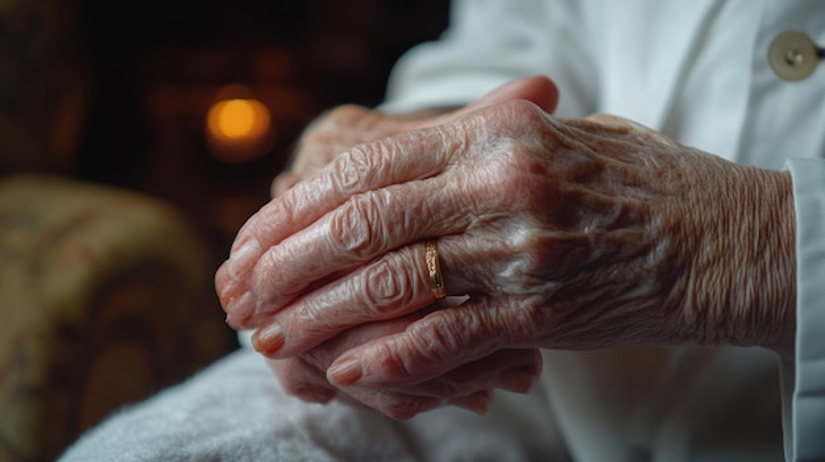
Q: Let me know the depth of the gold ring. (in inches) Just the number.
A: 16.9
Q: Let me know the depth of point <689, 23>. (in inches) Just the number.
A: 20.6
Q: Let me know the depth of point <571, 373>. (in inches) Just the number.
A: 20.9
Q: Let me know the depth of point <268, 386>. (in inches) Just the number.
A: 20.4
